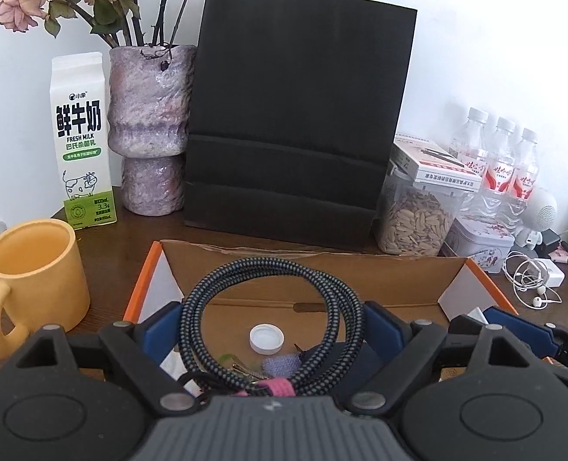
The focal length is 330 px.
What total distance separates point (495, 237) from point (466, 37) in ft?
1.047

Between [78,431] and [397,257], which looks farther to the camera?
[397,257]

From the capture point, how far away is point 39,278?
0.207m

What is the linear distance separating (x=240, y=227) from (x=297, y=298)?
157 millimetres

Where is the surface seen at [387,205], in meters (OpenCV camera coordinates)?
(0.143, -0.034, 0.432)

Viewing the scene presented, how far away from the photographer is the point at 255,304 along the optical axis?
1.058ft

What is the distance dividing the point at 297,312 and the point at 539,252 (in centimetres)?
54.3

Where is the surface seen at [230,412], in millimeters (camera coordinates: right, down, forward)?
(-10, 35, 56)

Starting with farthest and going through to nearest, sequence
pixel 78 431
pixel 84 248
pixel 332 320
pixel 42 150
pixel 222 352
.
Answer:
pixel 42 150 > pixel 84 248 > pixel 222 352 > pixel 332 320 > pixel 78 431

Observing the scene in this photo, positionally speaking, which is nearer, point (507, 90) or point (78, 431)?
point (78, 431)

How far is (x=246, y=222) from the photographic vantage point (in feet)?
1.452

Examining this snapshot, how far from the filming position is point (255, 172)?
1.355 feet

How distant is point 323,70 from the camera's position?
349mm

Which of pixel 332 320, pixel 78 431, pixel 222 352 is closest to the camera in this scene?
pixel 78 431

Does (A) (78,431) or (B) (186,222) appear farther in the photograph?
(B) (186,222)

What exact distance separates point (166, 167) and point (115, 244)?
0.128 m

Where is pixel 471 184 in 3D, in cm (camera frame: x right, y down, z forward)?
(23.3, -5.7, 35.5)

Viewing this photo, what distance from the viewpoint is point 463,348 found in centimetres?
8.3

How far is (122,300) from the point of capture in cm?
30.2

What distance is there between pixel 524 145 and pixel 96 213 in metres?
0.695

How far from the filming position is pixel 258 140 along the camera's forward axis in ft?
1.295

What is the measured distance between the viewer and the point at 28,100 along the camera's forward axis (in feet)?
1.520

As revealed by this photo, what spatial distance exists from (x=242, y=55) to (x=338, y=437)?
15.31 inches
